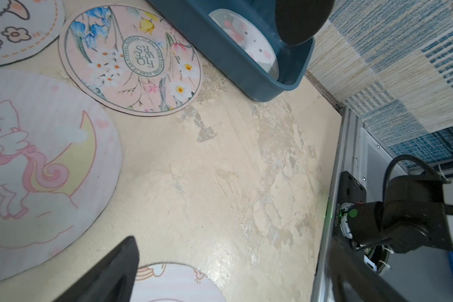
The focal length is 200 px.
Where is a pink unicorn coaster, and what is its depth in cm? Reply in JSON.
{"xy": [43, 147], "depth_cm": 18.6}
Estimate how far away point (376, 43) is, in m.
0.422
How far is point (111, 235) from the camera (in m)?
0.189
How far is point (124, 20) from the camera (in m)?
0.284
